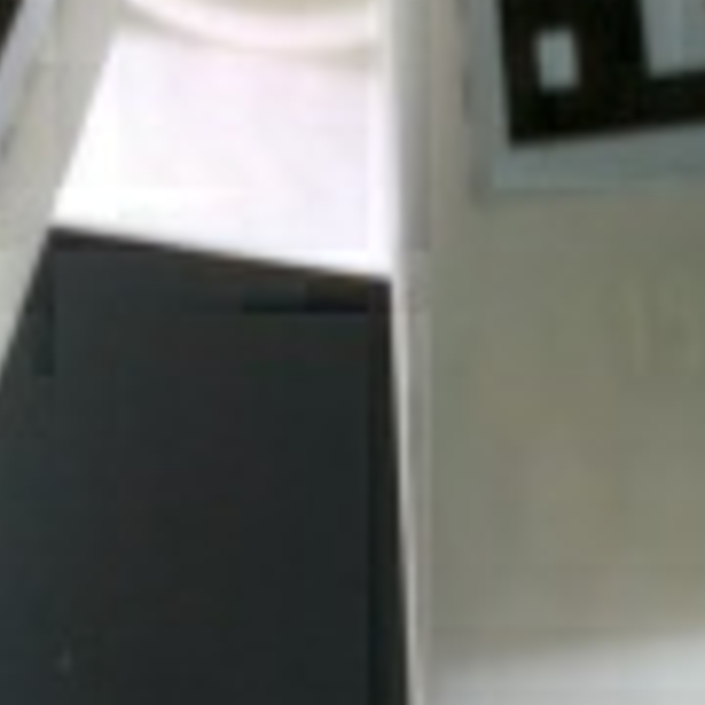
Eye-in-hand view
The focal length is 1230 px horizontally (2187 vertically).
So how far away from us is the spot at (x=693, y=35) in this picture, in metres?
Depth: 0.083m.

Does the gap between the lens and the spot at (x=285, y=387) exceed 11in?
no

